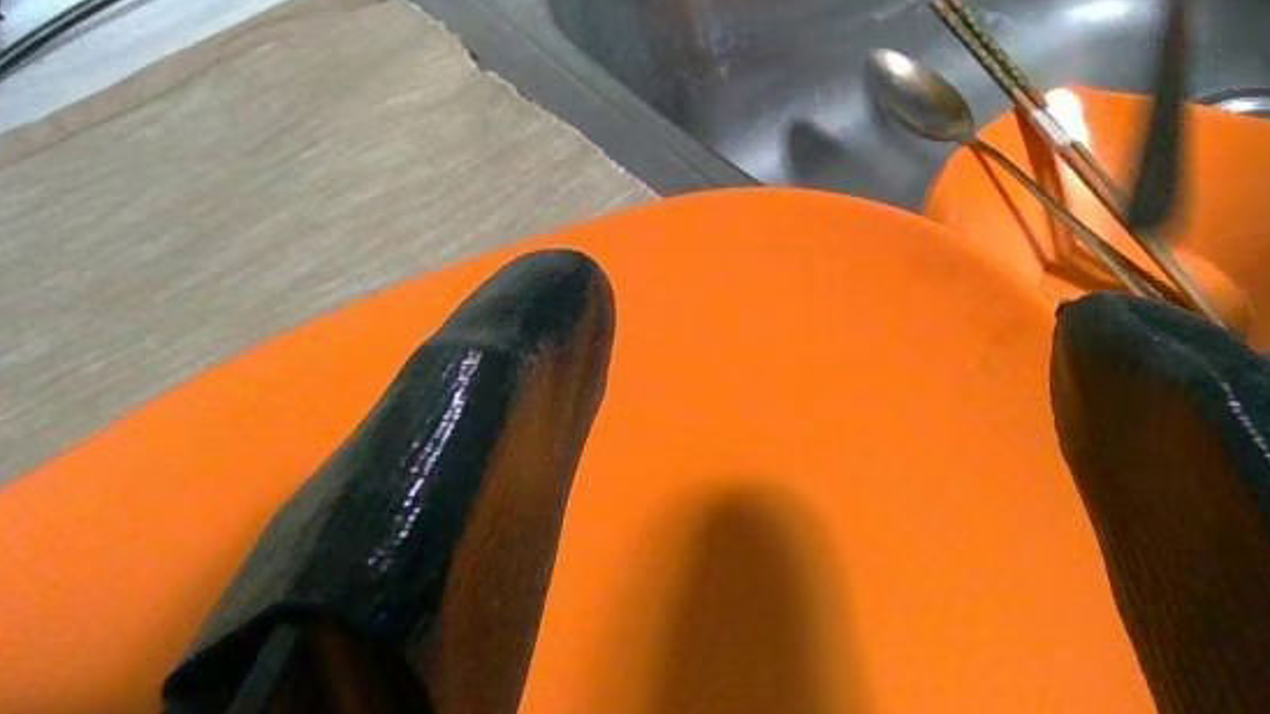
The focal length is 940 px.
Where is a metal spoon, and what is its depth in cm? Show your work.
Pixel: (921, 100)
Edge pixels: (869, 58), (1164, 294)
Span in pixels = sqrt((1164 - 869)^2 + (294 - 58)^2) = 378 px
True span ≈ 17.7 cm
Depth = focal length * true span / span in pixels = 940 * 17.7 / 378 = 44.0 cm
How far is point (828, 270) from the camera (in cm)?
17.2
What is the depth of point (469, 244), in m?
0.230
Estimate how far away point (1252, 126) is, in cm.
45.3
